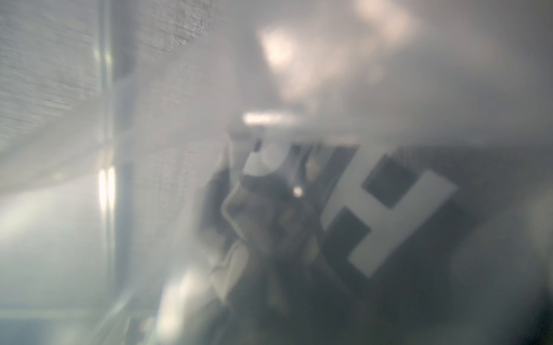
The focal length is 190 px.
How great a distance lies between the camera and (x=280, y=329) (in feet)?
0.33

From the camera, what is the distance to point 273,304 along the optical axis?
0.386 feet

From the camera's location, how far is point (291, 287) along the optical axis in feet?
0.36

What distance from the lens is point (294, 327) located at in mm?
61

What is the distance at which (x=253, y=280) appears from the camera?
0.10m
